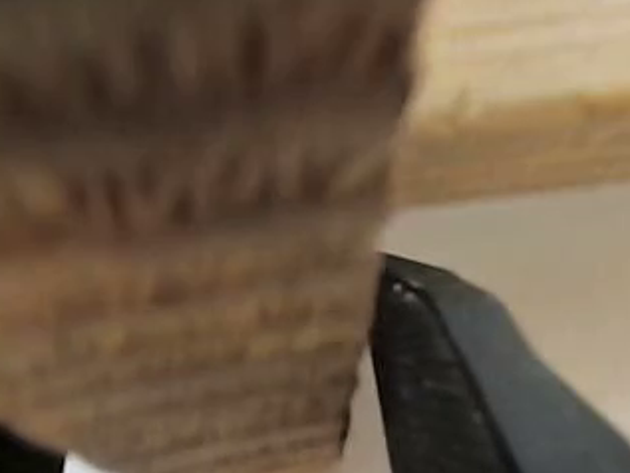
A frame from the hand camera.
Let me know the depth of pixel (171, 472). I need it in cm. about 8.4 centimeters
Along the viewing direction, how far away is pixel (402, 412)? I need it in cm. about 7.2 centimeters
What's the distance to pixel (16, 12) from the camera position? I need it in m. about 0.034 meters
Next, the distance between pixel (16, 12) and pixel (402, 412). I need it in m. about 0.058 meters
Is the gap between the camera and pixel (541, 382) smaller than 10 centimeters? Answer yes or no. yes
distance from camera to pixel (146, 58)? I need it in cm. about 3.8 centimeters
